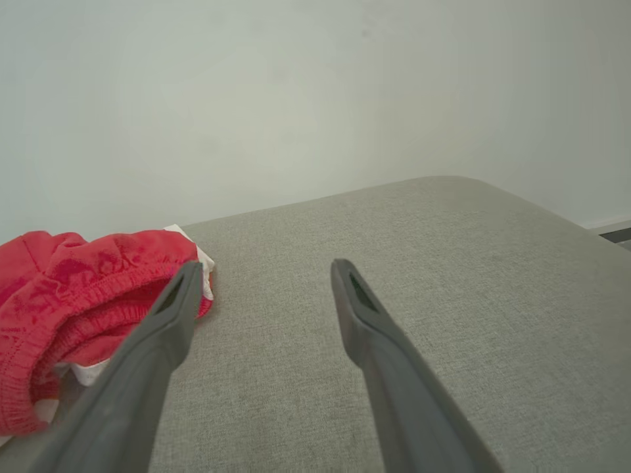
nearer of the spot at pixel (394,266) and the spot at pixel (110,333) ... spot at pixel (110,333)
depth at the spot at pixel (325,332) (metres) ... 0.233
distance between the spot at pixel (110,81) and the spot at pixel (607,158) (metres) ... 0.957
